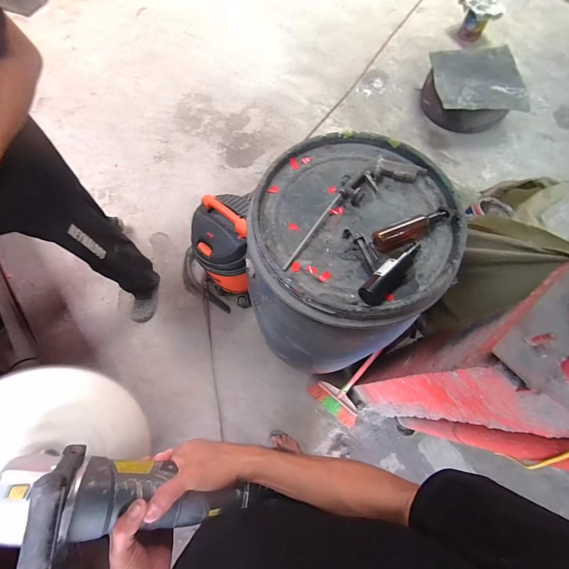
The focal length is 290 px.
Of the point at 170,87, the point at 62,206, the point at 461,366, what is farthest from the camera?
the point at 170,87

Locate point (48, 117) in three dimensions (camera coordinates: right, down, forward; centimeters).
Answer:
(-144.8, -101.8, 176.4)

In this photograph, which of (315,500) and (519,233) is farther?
(519,233)

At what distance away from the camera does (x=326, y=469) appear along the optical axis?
38.5 cm

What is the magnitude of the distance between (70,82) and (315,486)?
2542 millimetres

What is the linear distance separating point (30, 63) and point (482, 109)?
1911 mm

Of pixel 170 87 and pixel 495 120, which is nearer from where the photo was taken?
pixel 495 120

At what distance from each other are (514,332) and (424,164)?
14.18 inches

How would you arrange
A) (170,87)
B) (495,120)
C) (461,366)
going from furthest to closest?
(170,87) > (495,120) > (461,366)

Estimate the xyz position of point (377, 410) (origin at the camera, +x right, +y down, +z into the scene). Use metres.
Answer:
(0.365, 0.499, 1.138)

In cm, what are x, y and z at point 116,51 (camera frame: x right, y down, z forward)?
(-111.4, -152.8, 193.1)

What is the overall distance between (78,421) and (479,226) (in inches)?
35.23

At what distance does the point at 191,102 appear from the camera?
1.873m

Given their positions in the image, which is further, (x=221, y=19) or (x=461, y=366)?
(x=221, y=19)

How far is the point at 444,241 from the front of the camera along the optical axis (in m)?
0.568

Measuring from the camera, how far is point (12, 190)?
2.319ft

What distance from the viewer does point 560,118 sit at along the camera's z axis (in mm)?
1658

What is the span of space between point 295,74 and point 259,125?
1.439 feet

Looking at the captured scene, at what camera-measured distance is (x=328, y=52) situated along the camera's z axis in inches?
79.14

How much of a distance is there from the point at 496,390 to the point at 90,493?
1.957ft

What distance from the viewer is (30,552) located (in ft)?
0.813

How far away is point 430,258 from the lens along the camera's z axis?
555mm

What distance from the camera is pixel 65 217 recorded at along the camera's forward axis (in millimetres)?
842
